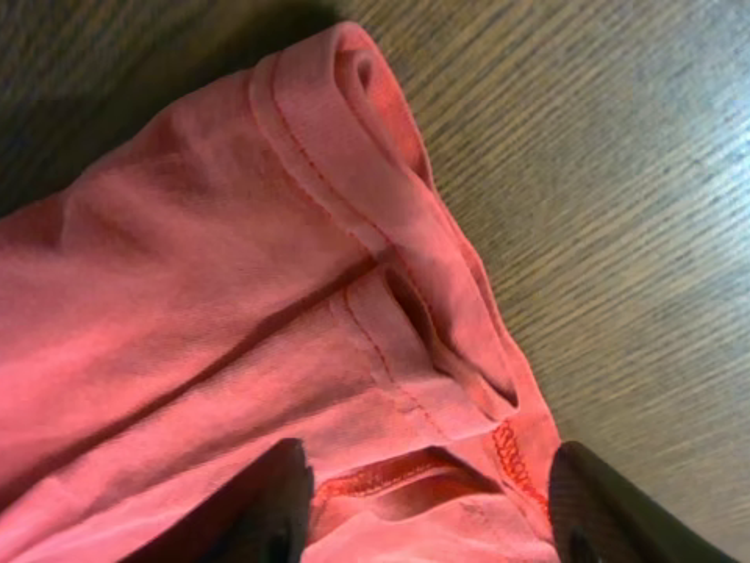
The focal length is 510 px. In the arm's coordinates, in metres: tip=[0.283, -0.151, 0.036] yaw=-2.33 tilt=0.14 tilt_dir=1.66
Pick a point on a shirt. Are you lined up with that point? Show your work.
Shirt: pixel (386, 313)
Spot straight below the gripper: (440, 359)
Error right in the image ~ -0.013 m
Error up in the image ~ 0.011 m
Image right, in the arm's axes = (cos(yaw), sin(yaw)) = (cos(-2.33), sin(-2.33)) = (-0.688, -0.725)
Image up, in the arm's axes = (-sin(yaw), cos(yaw)) = (0.725, -0.688)
Move = error right * image right + error up * image up = -0.013 * (-0.688, -0.725) + 0.011 * (0.725, -0.688) = (0.017, 0.002) m
New position = tip + move = (0.283, -0.151) + (0.017, 0.002) = (0.300, -0.149) m
Length of the move = sqrt(0.017**2 + 0.002**2) = 0.017 m
Lined up (within 0.02 m)? 0.017 < 0.02, so yes
